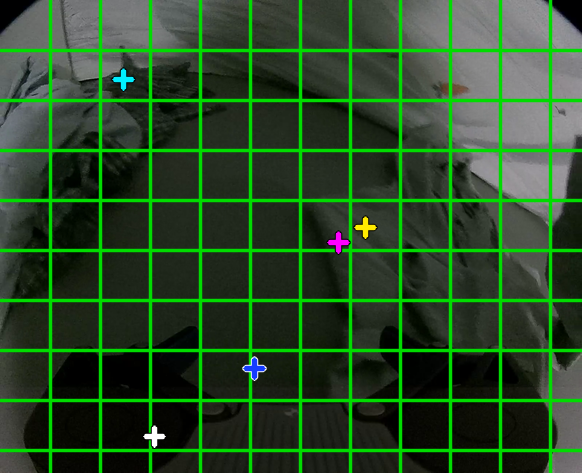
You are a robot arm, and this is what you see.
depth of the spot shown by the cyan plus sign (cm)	25
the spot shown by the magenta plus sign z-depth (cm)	26
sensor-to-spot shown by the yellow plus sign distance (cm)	28
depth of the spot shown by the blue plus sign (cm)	18
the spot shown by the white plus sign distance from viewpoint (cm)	4
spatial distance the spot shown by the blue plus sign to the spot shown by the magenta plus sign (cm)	14
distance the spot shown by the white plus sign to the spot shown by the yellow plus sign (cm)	27
